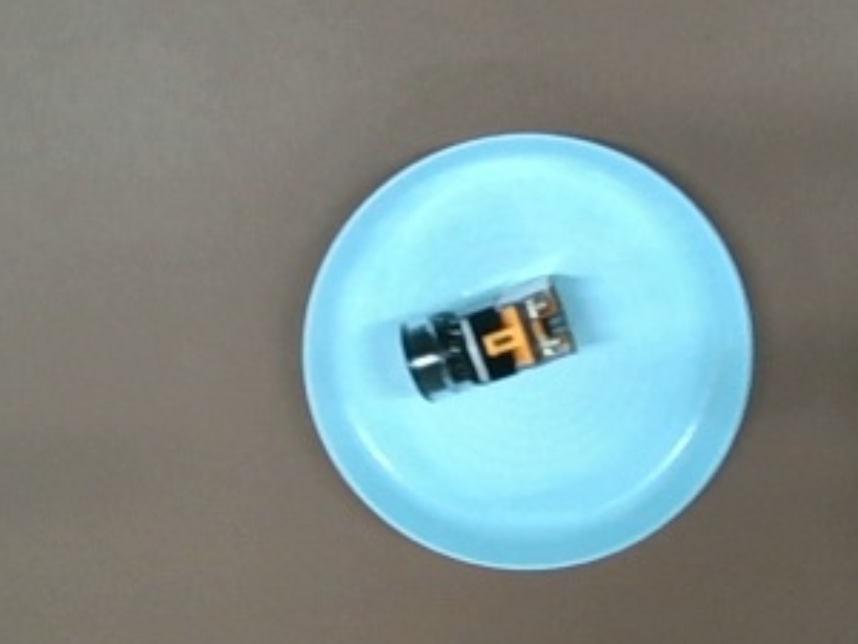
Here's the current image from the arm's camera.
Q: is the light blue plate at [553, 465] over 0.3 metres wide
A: No.
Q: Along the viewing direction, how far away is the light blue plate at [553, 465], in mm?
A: 483
